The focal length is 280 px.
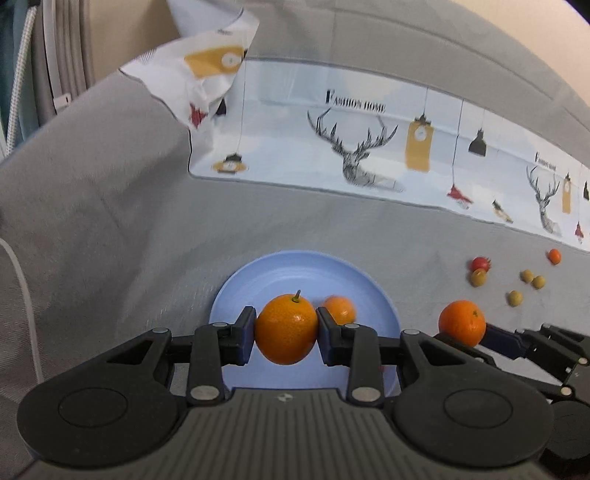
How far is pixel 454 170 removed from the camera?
1.757 feet

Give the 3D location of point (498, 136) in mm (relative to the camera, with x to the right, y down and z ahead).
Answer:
(518, -272, 484)

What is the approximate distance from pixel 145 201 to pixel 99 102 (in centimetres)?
14.4

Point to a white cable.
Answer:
[29, 309]

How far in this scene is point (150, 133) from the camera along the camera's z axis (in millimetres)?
288

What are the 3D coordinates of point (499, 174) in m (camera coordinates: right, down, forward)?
(0.536, -0.183, 0.525)

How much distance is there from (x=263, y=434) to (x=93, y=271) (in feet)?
0.735

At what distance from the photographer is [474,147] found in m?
0.507

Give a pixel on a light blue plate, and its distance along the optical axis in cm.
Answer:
(258, 284), 29.6 cm

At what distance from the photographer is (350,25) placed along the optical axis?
0.395 metres

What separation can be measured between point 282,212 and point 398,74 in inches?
15.12

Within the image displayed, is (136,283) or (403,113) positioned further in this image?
(403,113)

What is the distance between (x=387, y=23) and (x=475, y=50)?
0.730 feet

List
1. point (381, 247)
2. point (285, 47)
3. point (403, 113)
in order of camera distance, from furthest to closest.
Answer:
1. point (403, 113)
2. point (285, 47)
3. point (381, 247)

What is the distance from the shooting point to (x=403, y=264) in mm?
361

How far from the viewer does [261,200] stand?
41.0cm

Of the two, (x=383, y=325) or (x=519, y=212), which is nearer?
(x=383, y=325)

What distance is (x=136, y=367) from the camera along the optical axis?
65mm

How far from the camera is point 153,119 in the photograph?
299 mm

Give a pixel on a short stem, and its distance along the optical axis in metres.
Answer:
(297, 297), 0.132 metres
